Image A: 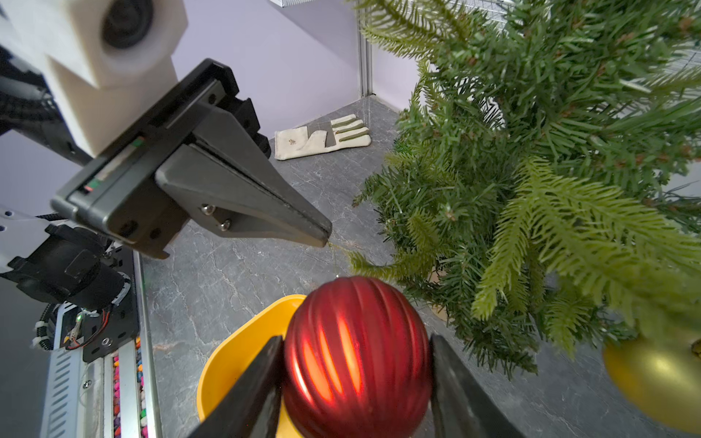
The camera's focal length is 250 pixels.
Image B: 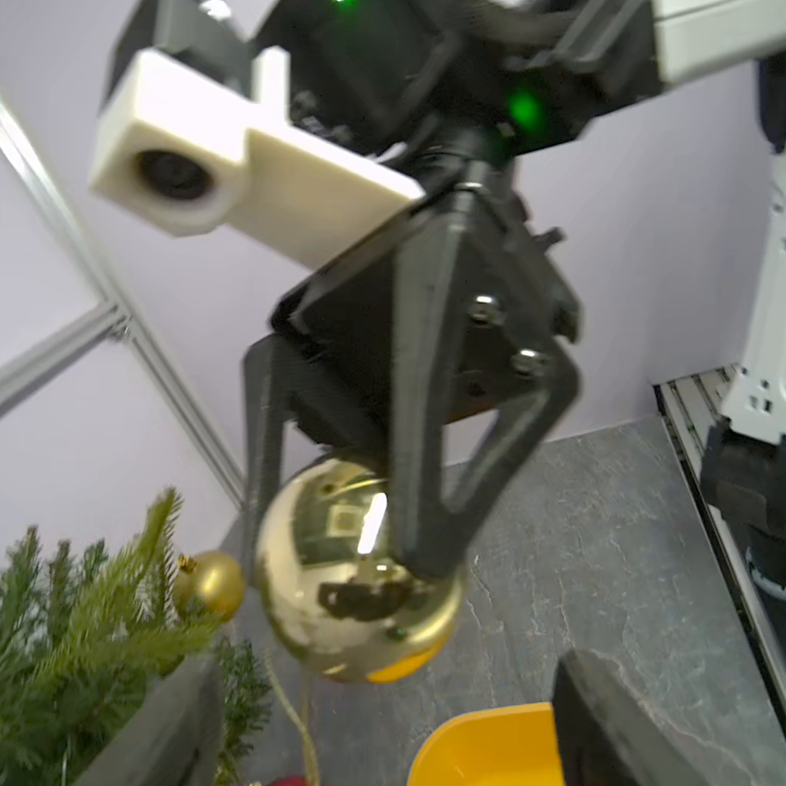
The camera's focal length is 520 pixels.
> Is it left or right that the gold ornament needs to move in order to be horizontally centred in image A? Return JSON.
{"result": "left"}
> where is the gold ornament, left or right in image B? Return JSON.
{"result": "left"}
